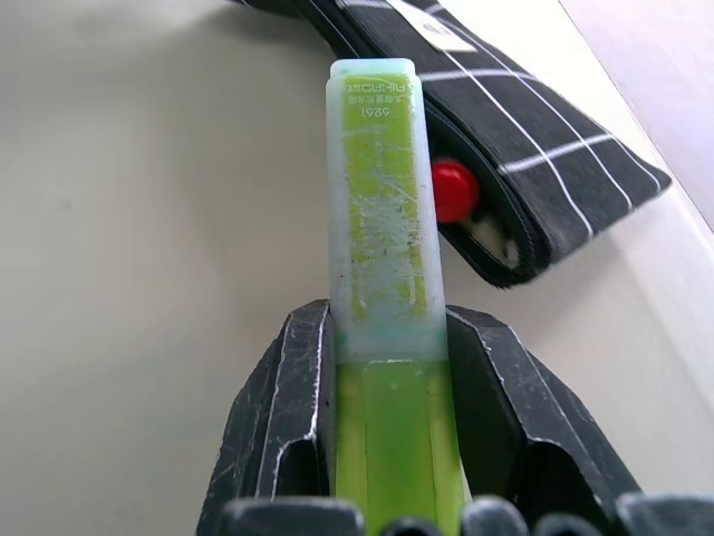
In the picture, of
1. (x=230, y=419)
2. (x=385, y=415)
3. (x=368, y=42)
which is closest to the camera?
(x=230, y=419)

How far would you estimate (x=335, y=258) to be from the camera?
0.095 metres

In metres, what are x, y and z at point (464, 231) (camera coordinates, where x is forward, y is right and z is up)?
(0.154, 0.040, 0.013)

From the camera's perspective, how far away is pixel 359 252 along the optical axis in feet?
0.308

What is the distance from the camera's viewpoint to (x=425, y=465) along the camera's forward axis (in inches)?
3.14

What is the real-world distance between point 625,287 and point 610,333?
2.3cm

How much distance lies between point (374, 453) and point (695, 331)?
169 mm

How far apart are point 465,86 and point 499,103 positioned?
1.4cm

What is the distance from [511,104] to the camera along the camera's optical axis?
16.7 centimetres

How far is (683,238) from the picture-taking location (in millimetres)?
195

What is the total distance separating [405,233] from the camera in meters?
0.096

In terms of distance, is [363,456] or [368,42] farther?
[368,42]

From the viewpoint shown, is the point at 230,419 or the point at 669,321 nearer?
the point at 230,419

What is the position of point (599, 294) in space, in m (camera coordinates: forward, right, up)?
(0.179, 0.101, -0.011)

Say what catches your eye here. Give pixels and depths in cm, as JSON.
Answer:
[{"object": "red marker", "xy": [451, 190], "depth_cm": 14.2}, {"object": "lime-green highlighter", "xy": [385, 225], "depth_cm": 9.6}]

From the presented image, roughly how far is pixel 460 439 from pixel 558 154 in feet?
0.404

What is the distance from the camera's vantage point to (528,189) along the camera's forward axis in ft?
0.459

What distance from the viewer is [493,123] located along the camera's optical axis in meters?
0.153
